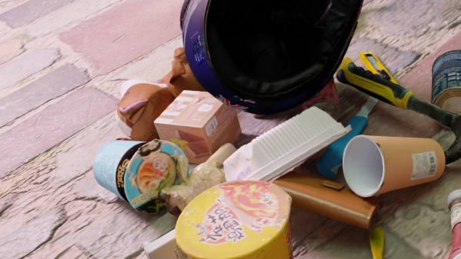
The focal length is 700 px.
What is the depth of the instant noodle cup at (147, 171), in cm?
104.4
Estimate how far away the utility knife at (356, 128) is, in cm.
107.4
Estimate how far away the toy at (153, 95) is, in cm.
118.6
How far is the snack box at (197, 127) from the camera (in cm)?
111.9
